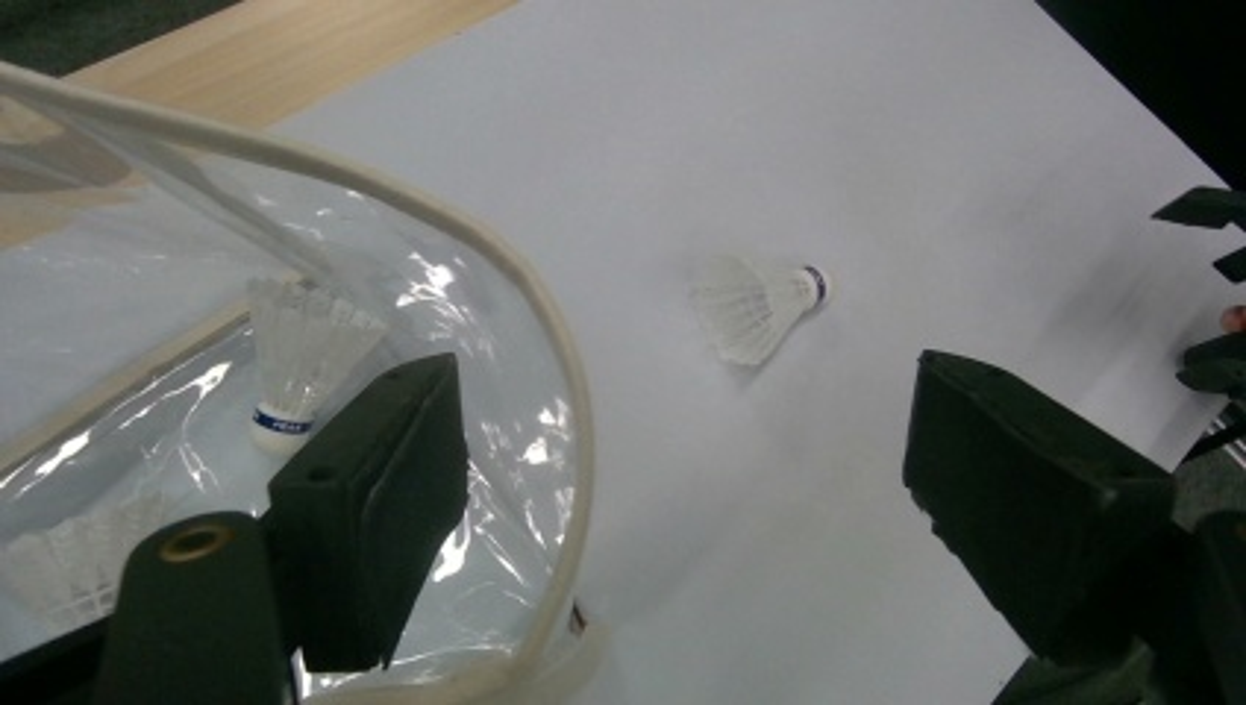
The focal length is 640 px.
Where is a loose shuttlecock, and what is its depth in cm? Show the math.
Location: (756, 304)
Opposite edges: (712, 258), (787, 333)
Span in the image = √((787 - 712)² + (333 - 258)²) = 106 px
Physical span ≈ 6.3 cm
Distance = focal length × physical span / span in the image = 640 × 6.3 / 106 = 38.0 cm
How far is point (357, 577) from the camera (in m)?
0.07
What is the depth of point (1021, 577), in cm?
7.5
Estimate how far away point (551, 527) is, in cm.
32.7
